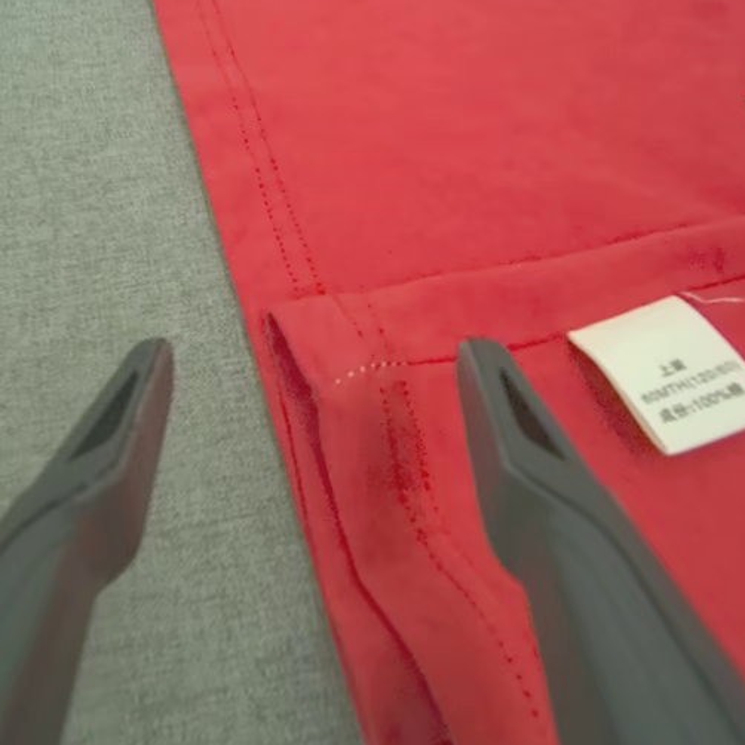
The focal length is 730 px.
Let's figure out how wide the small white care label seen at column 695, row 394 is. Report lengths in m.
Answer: around 0.029 m
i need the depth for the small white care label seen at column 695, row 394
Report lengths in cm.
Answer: around 13.0 cm
